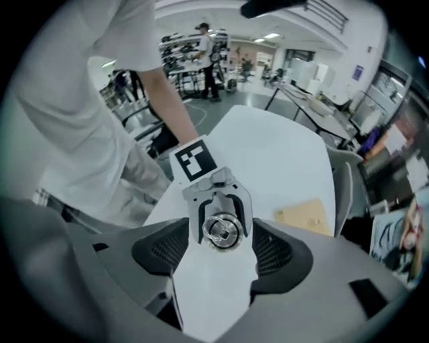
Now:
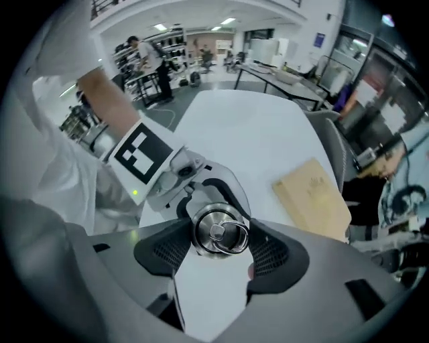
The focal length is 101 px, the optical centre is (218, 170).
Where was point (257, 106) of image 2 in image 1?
[284, 133]
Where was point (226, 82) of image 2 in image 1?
[261, 96]
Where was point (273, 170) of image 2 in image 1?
[280, 199]
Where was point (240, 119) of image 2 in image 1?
[265, 143]
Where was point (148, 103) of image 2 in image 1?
[184, 97]
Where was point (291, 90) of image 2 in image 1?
[321, 121]
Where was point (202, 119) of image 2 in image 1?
[231, 134]
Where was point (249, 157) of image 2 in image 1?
[263, 181]
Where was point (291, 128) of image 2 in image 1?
[309, 164]
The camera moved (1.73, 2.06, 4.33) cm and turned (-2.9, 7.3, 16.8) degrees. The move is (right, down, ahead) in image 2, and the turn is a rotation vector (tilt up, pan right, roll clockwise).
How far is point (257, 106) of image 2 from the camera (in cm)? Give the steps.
In image 1: (284, 133)
Lens distortion: too large to triangulate
Estimated depth ≈ 39.7 cm
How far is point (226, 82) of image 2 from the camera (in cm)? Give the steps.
In image 1: (261, 96)
Lens distortion: too large to triangulate
Estimated depth ≈ 212.1 cm
